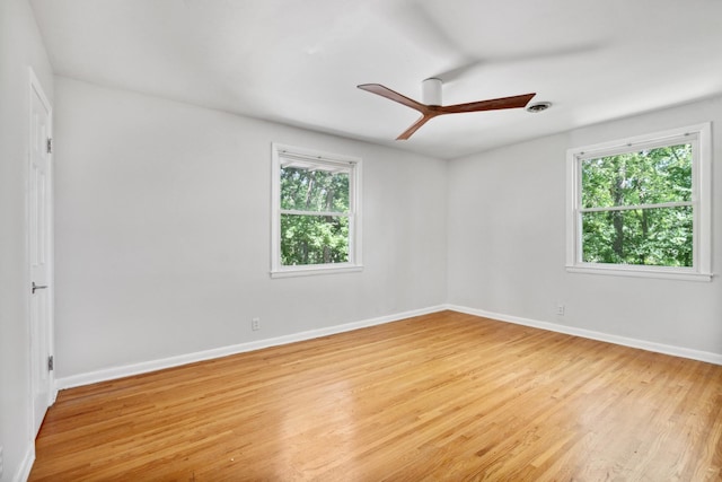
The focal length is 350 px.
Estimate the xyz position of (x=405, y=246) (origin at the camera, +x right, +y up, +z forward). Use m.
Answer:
(0.68, -0.09, 5.38)

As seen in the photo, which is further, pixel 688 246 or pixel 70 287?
pixel 688 246

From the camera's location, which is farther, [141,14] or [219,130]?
[219,130]

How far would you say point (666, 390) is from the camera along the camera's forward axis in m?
2.81

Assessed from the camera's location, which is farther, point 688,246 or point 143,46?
point 688,246

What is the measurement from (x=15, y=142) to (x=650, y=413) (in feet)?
13.5

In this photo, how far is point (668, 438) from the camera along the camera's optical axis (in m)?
2.14

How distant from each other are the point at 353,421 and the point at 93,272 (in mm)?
2479

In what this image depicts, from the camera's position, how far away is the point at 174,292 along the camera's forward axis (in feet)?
11.1

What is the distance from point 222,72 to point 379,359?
2.94 m

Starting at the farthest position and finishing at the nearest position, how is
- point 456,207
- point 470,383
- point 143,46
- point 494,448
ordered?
point 456,207
point 470,383
point 143,46
point 494,448

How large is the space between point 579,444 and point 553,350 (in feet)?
6.14

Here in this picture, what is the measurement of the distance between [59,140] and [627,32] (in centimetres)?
423

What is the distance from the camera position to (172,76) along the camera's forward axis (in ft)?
9.46

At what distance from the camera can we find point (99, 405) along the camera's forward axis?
2568mm

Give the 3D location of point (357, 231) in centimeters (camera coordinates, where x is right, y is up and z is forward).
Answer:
(-5, 12, 482)

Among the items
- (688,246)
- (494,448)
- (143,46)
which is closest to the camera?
(494,448)

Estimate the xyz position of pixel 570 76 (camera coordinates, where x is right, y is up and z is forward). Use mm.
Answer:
(1720, 1354, 2902)

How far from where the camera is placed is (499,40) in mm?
2377

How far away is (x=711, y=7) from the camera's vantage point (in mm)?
2037

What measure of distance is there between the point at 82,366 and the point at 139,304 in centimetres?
62

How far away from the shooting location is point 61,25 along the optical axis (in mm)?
2225

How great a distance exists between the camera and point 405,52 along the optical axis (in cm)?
252
